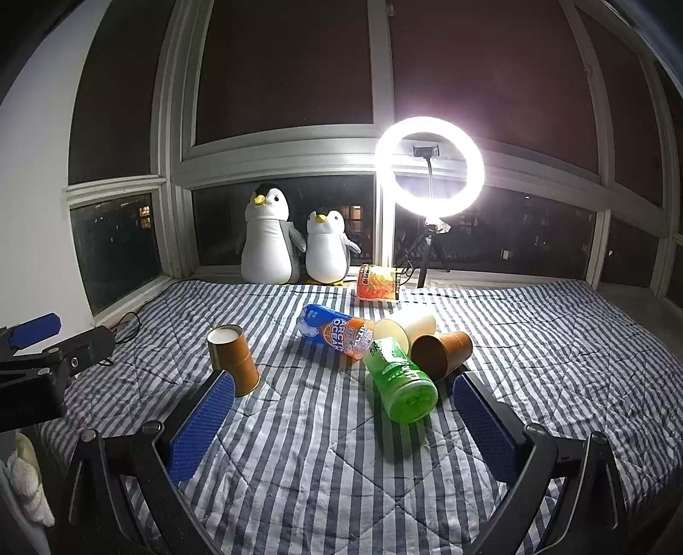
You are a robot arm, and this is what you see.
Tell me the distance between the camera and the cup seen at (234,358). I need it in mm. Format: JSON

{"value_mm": 328}

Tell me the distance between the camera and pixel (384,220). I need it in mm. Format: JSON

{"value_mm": 743}

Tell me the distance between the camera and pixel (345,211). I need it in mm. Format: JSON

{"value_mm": 788}

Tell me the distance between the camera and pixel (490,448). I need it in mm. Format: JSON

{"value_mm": 70}

